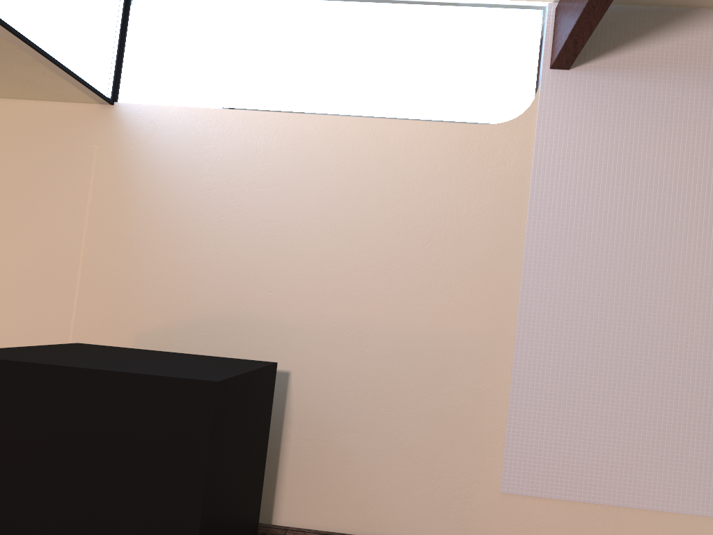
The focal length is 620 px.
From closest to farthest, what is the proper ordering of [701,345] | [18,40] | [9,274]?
[18,40], [701,345], [9,274]

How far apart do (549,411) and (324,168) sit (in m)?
1.52

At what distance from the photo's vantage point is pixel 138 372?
71.1 inches

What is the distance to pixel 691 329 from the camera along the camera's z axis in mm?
2715

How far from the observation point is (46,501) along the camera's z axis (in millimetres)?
1794

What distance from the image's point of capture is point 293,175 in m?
2.92

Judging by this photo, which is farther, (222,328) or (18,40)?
(222,328)

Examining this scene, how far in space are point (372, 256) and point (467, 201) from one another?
504 mm

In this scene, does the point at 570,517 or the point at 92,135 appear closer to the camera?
the point at 570,517

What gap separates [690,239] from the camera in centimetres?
274

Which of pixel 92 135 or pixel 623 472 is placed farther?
pixel 92 135

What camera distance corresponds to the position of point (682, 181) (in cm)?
276

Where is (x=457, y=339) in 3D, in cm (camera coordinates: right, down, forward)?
(46, 22, 280)

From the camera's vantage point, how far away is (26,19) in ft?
7.93

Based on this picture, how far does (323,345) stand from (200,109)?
129cm

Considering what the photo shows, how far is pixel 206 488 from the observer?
5.82 feet

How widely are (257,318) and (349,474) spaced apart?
2.73 feet

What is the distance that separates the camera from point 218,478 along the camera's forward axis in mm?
1883

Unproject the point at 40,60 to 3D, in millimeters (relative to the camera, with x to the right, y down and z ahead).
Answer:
(-1297, -950, 2535)

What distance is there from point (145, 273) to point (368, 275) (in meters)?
1.07

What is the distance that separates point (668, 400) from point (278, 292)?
1.81 m

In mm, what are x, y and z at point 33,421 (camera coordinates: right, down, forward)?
(-942, 376, 1800)

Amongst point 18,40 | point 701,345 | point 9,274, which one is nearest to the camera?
point 18,40
